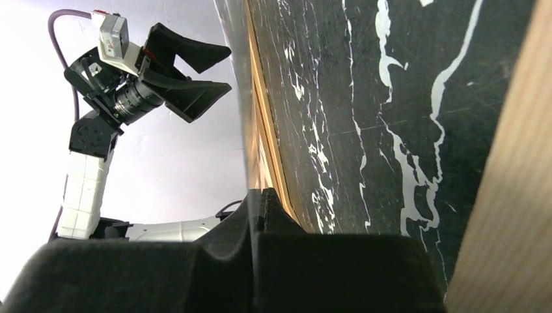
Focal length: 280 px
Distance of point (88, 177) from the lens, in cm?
48.7
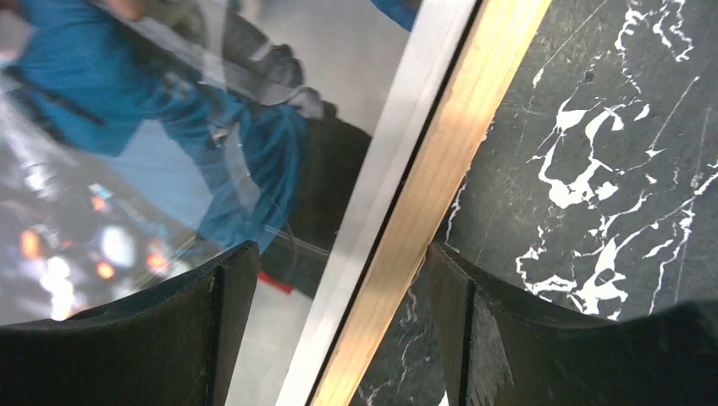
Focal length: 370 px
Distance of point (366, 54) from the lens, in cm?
13.1
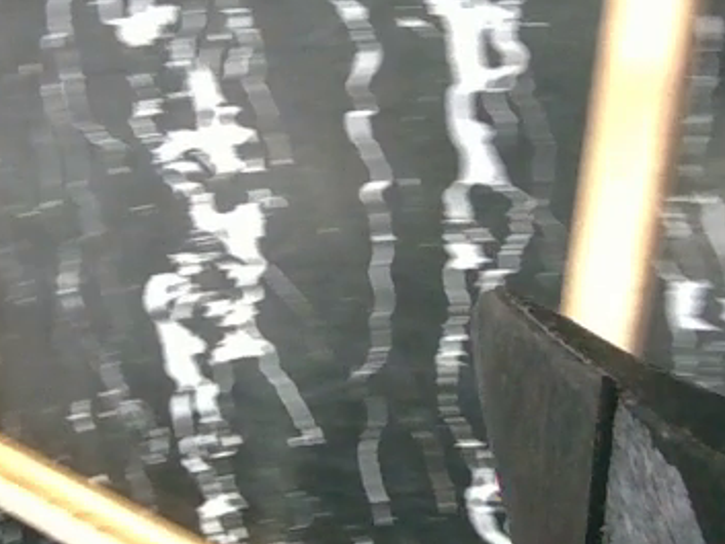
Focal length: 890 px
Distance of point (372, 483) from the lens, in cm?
34.2
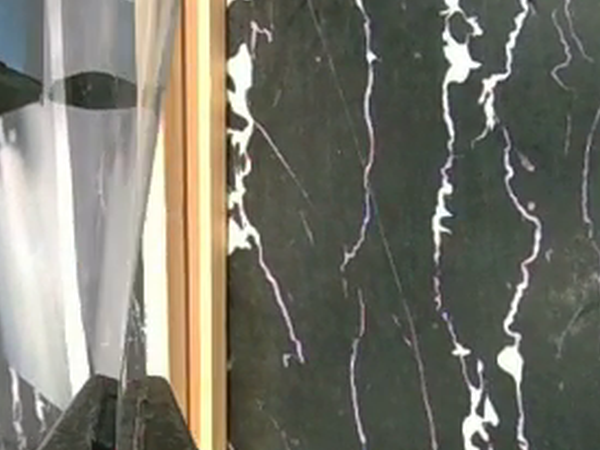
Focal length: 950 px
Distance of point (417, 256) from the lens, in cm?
24.2
